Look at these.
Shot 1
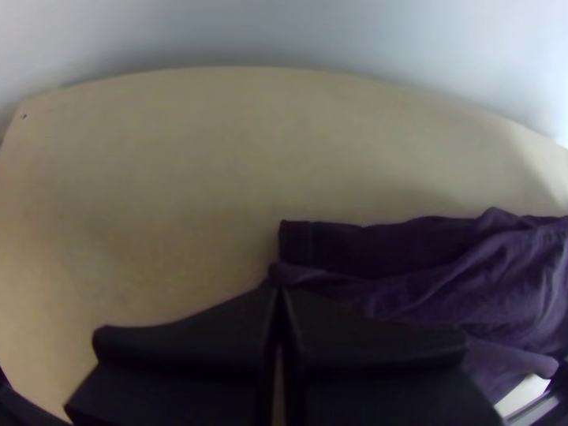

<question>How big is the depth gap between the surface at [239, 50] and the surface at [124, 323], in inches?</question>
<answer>6.4 in</answer>
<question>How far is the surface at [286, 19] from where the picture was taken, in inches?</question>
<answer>10.2 in</answer>
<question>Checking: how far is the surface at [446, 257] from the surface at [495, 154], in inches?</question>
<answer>7.1 in</answer>
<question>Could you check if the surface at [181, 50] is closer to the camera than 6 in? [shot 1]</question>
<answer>no</answer>
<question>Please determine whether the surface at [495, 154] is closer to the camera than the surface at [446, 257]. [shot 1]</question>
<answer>no</answer>
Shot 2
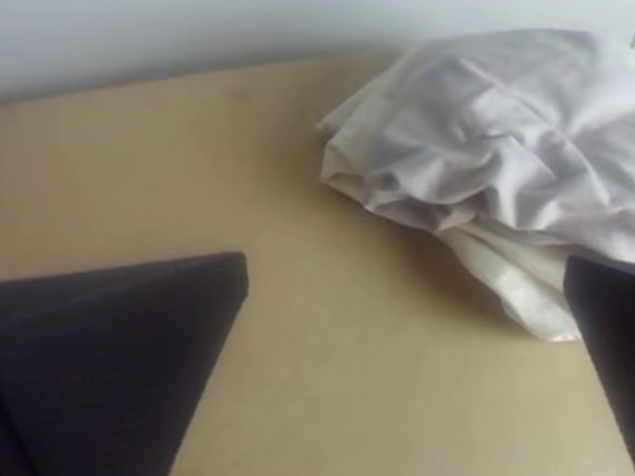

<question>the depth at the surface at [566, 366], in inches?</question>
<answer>13.8 in</answer>
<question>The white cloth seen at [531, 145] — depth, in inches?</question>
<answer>12.8 in</answer>
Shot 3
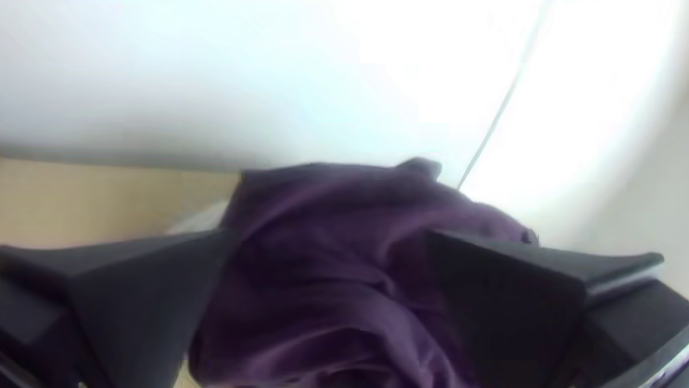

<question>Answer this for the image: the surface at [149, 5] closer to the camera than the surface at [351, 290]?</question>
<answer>no</answer>
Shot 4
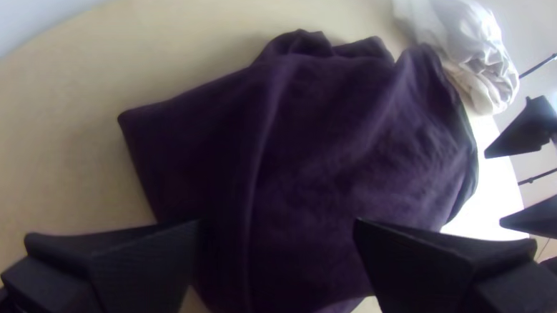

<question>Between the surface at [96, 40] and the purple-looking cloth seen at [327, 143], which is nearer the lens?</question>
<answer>the purple-looking cloth seen at [327, 143]</answer>
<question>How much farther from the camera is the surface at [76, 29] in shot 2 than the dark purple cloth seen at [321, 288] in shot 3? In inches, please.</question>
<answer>17.6 in</answer>
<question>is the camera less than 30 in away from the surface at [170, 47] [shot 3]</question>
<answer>yes</answer>
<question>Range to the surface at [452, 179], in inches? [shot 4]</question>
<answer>6.1 in</answer>
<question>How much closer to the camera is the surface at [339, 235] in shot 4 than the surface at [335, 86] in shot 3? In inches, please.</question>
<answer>13.5 in</answer>
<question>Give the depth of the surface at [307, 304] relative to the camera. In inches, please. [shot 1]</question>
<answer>2.9 in</answer>
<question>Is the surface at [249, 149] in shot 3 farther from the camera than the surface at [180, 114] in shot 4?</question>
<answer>yes</answer>
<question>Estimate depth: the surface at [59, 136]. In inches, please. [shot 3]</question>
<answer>16.1 in</answer>
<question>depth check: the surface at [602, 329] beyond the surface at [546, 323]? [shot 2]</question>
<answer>no</answer>
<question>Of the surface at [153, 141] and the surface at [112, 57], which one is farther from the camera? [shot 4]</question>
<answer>the surface at [112, 57]</answer>
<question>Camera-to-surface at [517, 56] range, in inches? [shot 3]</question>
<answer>18.2 in</answer>
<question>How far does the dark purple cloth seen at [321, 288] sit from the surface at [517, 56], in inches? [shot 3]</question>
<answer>20.9 in</answer>
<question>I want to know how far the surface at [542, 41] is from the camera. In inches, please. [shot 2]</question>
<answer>13.5 in</answer>
